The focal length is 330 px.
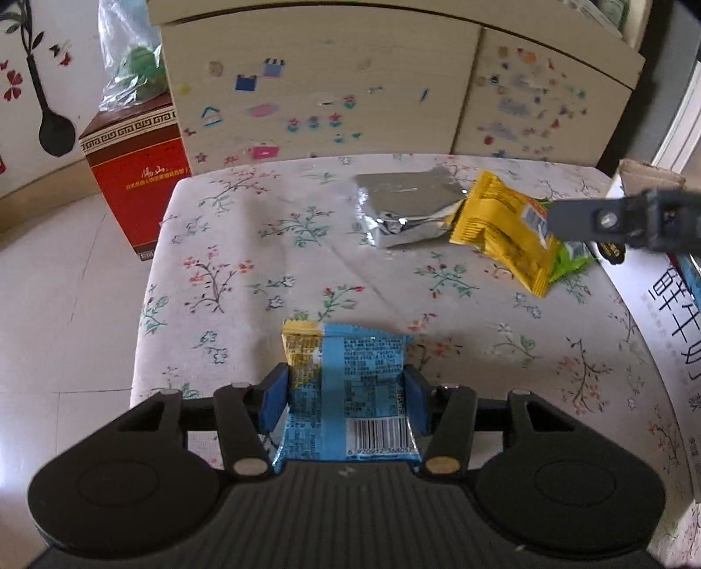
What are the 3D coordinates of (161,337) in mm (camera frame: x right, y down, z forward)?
(-109, 26, 169)

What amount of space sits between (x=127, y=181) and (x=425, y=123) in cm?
44.1

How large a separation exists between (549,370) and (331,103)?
0.851ft

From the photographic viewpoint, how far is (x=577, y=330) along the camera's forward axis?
0.18 metres

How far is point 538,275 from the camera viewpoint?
0.650ft

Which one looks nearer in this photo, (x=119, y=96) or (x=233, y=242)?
(x=233, y=242)

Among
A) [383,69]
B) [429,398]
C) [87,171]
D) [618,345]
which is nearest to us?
[429,398]

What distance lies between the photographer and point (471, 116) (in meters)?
0.27

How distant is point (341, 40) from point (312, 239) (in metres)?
0.16

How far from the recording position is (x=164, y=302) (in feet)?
0.60

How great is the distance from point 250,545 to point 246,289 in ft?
0.54

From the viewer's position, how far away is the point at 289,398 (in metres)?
0.13

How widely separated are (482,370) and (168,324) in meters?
0.18

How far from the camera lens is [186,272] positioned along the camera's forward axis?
19.8 cm

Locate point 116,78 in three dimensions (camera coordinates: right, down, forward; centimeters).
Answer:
(-34.3, -32.0, 31.2)

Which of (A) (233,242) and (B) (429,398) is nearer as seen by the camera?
(B) (429,398)

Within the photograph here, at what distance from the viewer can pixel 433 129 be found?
0.917ft

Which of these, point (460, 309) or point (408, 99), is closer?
point (460, 309)

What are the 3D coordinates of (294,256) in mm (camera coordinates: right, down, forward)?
(-34, -24, 210)

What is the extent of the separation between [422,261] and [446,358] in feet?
0.23

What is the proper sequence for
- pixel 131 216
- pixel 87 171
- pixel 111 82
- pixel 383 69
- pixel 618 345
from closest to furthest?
pixel 618 345 < pixel 383 69 < pixel 111 82 < pixel 131 216 < pixel 87 171

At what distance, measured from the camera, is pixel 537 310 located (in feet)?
0.63

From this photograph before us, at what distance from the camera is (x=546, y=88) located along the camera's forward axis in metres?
0.24
